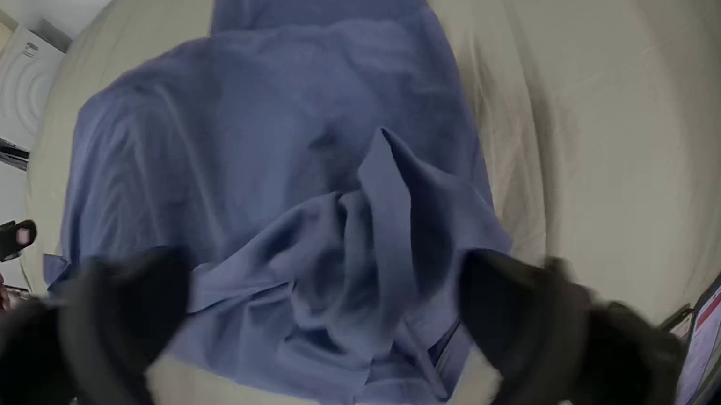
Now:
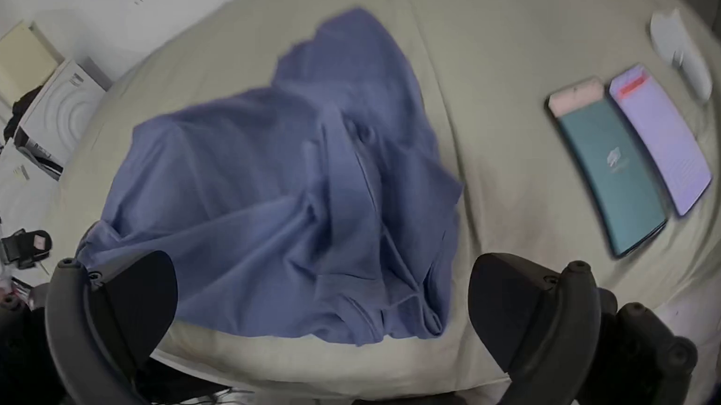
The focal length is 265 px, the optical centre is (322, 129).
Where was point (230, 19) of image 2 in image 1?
out of view
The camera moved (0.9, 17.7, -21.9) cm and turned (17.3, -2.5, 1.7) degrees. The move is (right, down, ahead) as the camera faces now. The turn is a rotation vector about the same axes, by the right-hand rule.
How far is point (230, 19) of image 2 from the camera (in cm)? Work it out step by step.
Match in image 1: out of view, so can't triangulate
Depth by eye: about 75.9 cm
